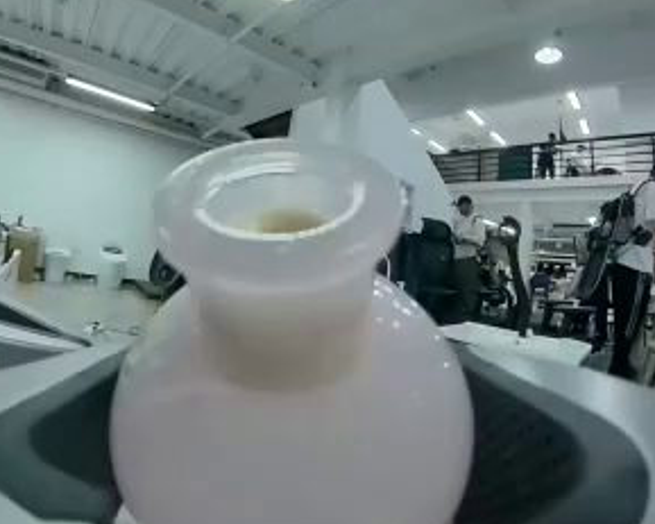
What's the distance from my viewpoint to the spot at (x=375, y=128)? 4239 millimetres or so.
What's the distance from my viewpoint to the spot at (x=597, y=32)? 4321 millimetres or so.
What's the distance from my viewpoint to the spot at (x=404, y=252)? 2720 millimetres or so.
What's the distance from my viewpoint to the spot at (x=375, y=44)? 2460 millimetres or so.
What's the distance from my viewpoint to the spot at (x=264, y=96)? 3615 millimetres or so.
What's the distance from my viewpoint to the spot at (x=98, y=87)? 3440 millimetres or so.
